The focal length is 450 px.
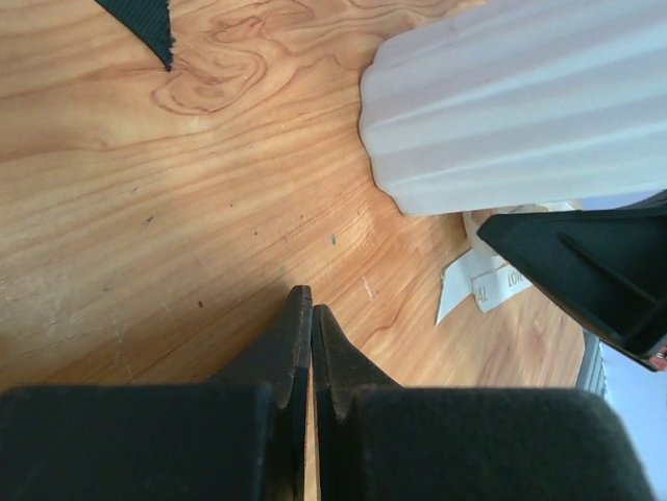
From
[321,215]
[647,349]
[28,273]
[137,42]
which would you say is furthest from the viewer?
[647,349]

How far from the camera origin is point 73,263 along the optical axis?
9.6 centimetres

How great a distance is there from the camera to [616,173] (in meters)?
0.148

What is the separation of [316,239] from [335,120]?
49 mm

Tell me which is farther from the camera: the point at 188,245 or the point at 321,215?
the point at 321,215

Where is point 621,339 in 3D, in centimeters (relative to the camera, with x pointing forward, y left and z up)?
(20.5, -12.9, -4.0)

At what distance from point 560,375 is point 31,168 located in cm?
45.5

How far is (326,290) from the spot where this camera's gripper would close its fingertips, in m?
0.017

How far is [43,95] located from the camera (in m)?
0.093

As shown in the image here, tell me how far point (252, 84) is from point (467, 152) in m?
0.080

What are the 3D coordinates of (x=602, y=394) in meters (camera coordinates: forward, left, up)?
(0.604, -0.357, -0.190)

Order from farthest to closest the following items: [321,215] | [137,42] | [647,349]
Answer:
[647,349] > [321,215] > [137,42]

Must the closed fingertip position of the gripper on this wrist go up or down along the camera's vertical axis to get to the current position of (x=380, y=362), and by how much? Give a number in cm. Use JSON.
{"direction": "down", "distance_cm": 2.7}

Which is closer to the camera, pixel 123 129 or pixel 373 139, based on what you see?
pixel 123 129

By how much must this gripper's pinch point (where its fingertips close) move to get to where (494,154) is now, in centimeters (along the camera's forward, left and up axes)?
(1.3, -6.4, 5.4)

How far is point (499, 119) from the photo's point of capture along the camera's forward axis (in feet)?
0.508

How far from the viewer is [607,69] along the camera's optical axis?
13.3 centimetres

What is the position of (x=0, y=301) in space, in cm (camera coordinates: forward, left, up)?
(8.5, 6.5, -1.0)

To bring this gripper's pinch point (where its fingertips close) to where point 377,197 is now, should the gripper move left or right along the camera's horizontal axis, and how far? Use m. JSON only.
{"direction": "right", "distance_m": 0.026}

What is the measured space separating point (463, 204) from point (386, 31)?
90 millimetres

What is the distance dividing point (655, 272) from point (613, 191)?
0.082 meters

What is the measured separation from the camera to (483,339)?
282mm

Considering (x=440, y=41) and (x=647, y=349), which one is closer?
(x=440, y=41)

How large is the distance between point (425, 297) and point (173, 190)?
5.68 inches

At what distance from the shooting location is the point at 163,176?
115mm

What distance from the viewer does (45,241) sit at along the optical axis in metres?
0.092

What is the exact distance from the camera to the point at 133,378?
0.105m
